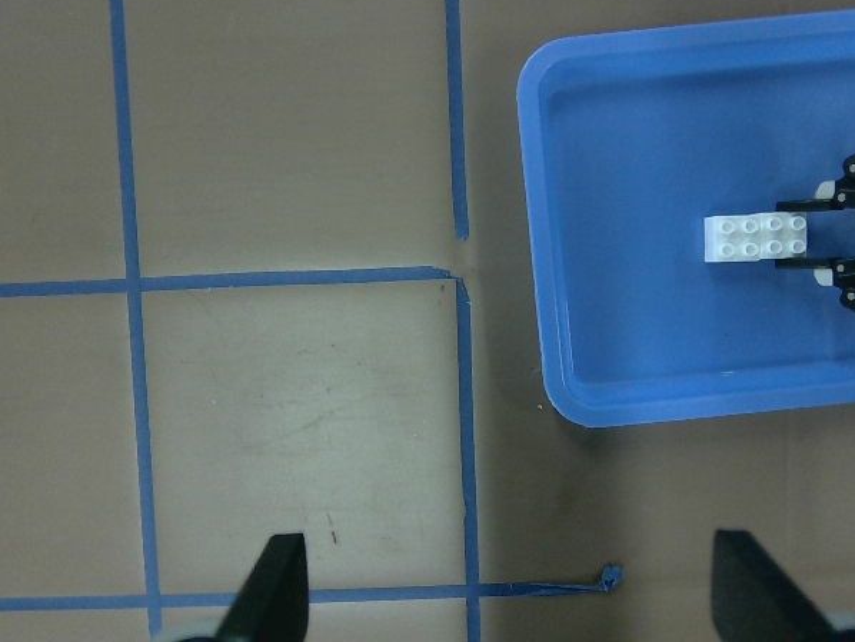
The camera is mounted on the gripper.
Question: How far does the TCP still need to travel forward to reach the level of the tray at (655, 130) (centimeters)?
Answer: 33.7 cm along the approach axis.

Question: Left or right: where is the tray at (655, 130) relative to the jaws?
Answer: From what I can see, right.

